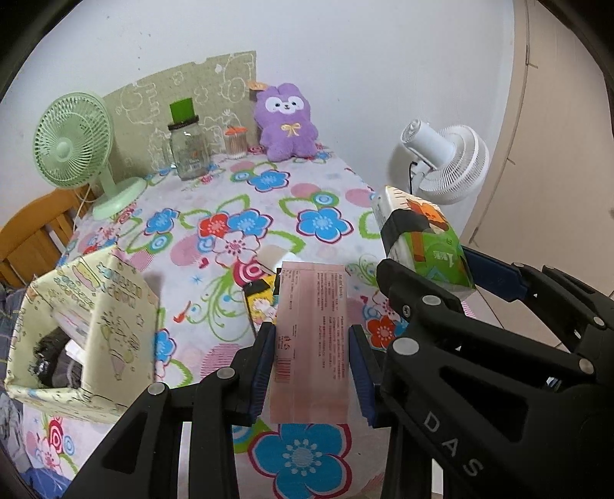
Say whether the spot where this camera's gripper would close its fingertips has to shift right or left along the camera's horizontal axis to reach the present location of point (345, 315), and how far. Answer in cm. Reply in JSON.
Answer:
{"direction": "right", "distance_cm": 2.0}

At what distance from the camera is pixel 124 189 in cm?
43.7

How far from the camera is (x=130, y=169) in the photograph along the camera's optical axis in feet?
1.61

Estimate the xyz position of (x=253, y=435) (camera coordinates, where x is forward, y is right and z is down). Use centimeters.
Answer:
(16.1, -4.8, 14.3)

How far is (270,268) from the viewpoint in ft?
0.90

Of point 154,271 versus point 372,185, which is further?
point 372,185

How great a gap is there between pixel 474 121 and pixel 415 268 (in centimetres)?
108.9

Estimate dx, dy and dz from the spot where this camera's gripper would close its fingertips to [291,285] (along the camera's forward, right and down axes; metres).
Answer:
(0.005, -0.010, -0.025)

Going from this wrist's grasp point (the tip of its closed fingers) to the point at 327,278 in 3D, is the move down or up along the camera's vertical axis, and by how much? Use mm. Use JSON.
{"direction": "up", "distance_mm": 29}

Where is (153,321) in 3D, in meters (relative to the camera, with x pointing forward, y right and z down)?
(0.221, -0.177, 0.061)

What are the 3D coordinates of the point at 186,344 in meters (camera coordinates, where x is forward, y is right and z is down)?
(0.217, -0.130, 0.081)

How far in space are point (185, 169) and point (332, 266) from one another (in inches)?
18.60

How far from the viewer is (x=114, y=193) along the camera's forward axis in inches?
16.50

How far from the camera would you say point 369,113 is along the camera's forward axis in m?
0.61

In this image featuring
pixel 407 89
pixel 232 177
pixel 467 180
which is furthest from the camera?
pixel 407 89

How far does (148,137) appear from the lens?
45.6 centimetres

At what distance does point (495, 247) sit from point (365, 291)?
3.668ft

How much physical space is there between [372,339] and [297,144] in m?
0.45

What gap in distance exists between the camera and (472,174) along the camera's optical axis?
499 mm

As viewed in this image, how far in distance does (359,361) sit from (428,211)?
0.10 meters

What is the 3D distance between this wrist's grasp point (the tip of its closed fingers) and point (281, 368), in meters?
0.03

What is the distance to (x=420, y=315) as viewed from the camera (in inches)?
2.82

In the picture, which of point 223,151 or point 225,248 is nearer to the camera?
point 225,248

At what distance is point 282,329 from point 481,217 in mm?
1301

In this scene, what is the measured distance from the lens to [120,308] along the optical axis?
160 mm

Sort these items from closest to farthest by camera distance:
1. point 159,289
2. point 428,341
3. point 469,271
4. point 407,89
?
point 428,341 < point 469,271 < point 159,289 < point 407,89

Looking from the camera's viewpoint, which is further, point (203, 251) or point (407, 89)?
point (407, 89)
